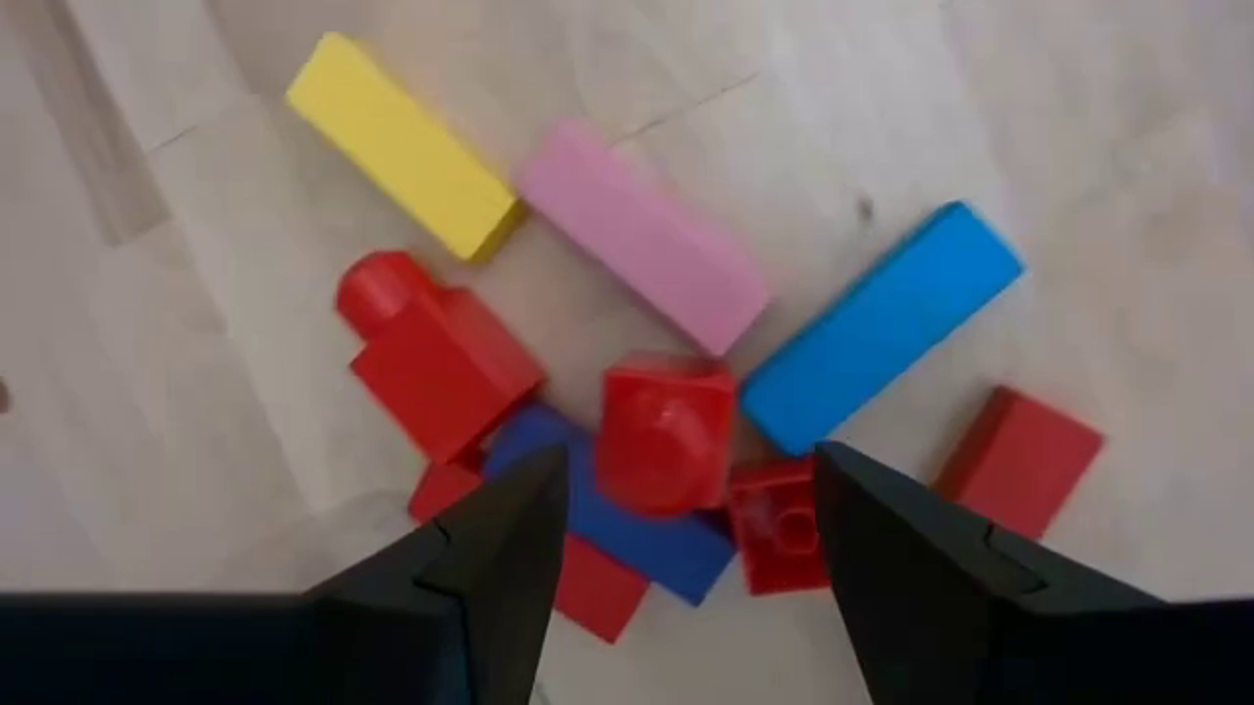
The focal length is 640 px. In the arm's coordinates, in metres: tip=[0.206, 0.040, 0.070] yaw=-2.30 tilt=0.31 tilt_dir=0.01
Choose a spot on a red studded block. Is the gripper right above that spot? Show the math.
Red studded block: at (663, 435)
Spot straight below the gripper: (707, 428)
Gap right in the picture: about -0.009 m
Gap up in the picture: about -0.001 m
Picture right, in the arm's axes = (cos(yaw), sin(yaw)) = (cos(-2.30), sin(-2.30)) = (-0.666, -0.746)
Picture up, in the arm's axes = (-sin(yaw), cos(yaw)) = (0.746, -0.666)
Move = gap right * picture right + gap up * picture up = -0.009 * (-0.666, -0.746) + (-0.001) * (0.746, -0.666) = (0.005, 0.007) m
New position = tip + move = (0.206, 0.040) + (0.005, 0.007) = (0.211, 0.047) m
Distance to move = sqrt(0.005^2 + 0.007^2) = 0.009 m
Lined up (within 0.02 m)? 0.009 < 0.02, so yes
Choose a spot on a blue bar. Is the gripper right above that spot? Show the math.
Blue bar: at (882, 324)
Spot straight below the gripper: (707, 428)
Gap right in the picture: about 0.041 m
Gap up in the picture: about 0.020 m
Picture right, in the arm's axes = (cos(yaw), sin(yaw)) = (cos(-2.30), sin(-2.30)) = (-0.666, -0.746)
Picture up, in the arm's axes = (-sin(yaw), cos(yaw)) = (0.746, -0.666)
Move = gap right * picture right + gap up * picture up = 0.041 * (-0.666, -0.746) + 0.020 * (0.746, -0.666) = (-0.012, -0.044) m
New position = tip + move = (0.206, 0.040) + (-0.012, -0.044) = (0.194, -0.004) m
Distance to move = sqrt((-0.012)^2 + (-0.044)^2) = 0.046 m
Lined up (within 0.02 m)? 0.046 >= 0.02, so no
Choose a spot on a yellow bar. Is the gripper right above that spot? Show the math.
Yellow bar: at (402, 147)
Spot straight below the gripper: (707, 428)
Gap right in the picture: about -0.090 m
Gap up in the picture: about 0.067 m
Picture right, in the arm's axes = (cos(yaw), sin(yaw)) = (cos(-2.30), sin(-2.30)) = (-0.666, -0.746)
Picture up, in the arm's axes = (-sin(yaw), cos(yaw)) = (0.746, -0.666)
Move = gap right * picture right + gap up * picture up = -0.090 * (-0.666, -0.746) + 0.067 * (0.746, -0.666) = (0.110, 0.023) m
New position = tip + move = (0.206, 0.040) + (0.110, 0.023) = (0.316, 0.063) m
Distance to move = sqrt(0.110^2 + 0.023^2) = 0.112 m
Lined up (within 0.02 m)? 0.112 >= 0.02, so no
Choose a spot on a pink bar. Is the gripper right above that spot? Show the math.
Pink bar: at (643, 235)
Spot straight below the gripper: (707, 428)
Gap right in the picture: about -0.022 m
Gap up in the picture: about 0.042 m
Picture right, in the arm's axes = (cos(yaw), sin(yaw)) = (cos(-2.30), sin(-2.30)) = (-0.666, -0.746)
Picture up, in the arm's axes = (-sin(yaw), cos(yaw)) = (0.746, -0.666)
Move = gap right * picture right + gap up * picture up = -0.022 * (-0.666, -0.746) + 0.042 * (0.746, -0.666) = (0.046, -0.012) m
New position = tip + move = (0.206, 0.040) + (0.046, -0.012) = (0.252, 0.028) m
Distance to move = sqrt(0.046^2 + (-0.012)^2) = 0.048 m
Lined up (within 0.02 m)? 0.048 >= 0.02, so no
